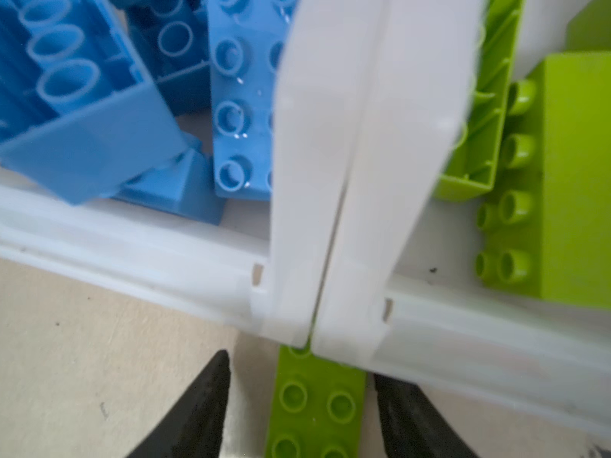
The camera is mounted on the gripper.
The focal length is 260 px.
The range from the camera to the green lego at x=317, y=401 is 9 cm.
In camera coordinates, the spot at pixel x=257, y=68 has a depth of 8 cm.
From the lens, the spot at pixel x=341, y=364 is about 9 cm away.
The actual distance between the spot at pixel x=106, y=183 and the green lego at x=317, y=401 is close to 9 cm.
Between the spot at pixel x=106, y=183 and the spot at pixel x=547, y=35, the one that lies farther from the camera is the spot at pixel x=547, y=35.
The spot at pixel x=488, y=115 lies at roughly 8 cm from the camera.
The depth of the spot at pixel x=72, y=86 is 6 cm.
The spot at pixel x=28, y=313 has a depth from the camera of 11 cm.
